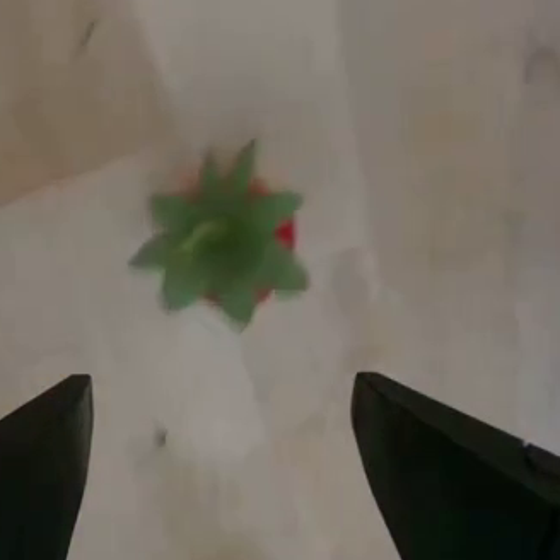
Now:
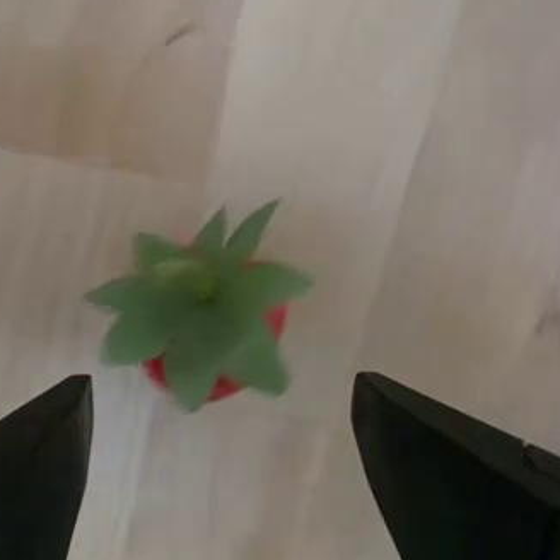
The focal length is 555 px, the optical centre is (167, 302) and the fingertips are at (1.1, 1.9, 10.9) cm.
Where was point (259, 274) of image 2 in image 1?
[262, 205]
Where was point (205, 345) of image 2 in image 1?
[236, 273]
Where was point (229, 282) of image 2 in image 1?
[240, 217]
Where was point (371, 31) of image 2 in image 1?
out of view
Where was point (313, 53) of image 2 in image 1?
out of view
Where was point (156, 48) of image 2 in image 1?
[77, 51]
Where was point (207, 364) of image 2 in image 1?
[243, 283]
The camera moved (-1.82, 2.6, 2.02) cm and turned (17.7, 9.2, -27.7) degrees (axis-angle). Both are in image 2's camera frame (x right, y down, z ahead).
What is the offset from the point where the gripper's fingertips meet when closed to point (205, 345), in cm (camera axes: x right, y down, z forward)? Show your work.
In image 1: (236, 273)
Lens distortion: small
Without the rotation = (236, 273) rotated by (-17.7, -9.2, 27.7) degrees = (114, 456)
Shift in y = 456 - 345 = 111 px
Pixels from centre = 456 - 302 = 154 px
Depth = (focal length × move down - pixels from centre × move ahead) / shift = (555 × 2.6 - 154 × 2.02) / 111 = (1443 - 311.08) / 111 = 1131.92 / 111 = 10.2 cm
Right of the camera = (x - centre x) × depth / focal length = (205 - 167) × 10.2 / 555 = 0.7 cm
Down from the camera = (y - centre y) × depth / focal length = (345 - 302) × 10.2 / 555 = 0.8 cm
From the fingertips = (right, down, depth) - fingertips = (0.7, 0.8, 10.2) - (1.1, 1.9, 10.9) = (-0.4, -1.1, -0.7) cm
Between the fingers? maybe
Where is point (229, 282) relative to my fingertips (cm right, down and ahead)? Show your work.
In image 1: (240, 217)
Lens distortion: small
Without the rotation = (240, 217) rotated by (-17.7, -9.2, 27.7) degrees = (143, 406)
Shift in y = 406 - 282 = 124 px
Pixels from centre = 406 - 302 = 104 px
Depth = (focal length × move down - pixels from centre × move ahead) / shift = (555 × 2.6 - 104 × 2.02) / 124 = (1443 - 210.08) / 124 = 1232.92 / 124 = 9.9 cm
Right of the camera = (x - centre x) × depth / focal length = (229 - 167) × 9.9 / 555 = 1.1 cm
Down from the camera = (y - centre y) × depth / focal length = (282 - 302) × 9.9 / 555 = -0.4 cm
From the fingertips = (right, down, depth) - fingertips = (1.1, -0.4, 9.9) - (1.1, 1.9, 10.9) = (0.0, -2.3, -1.0) cm
Between the fingers? no
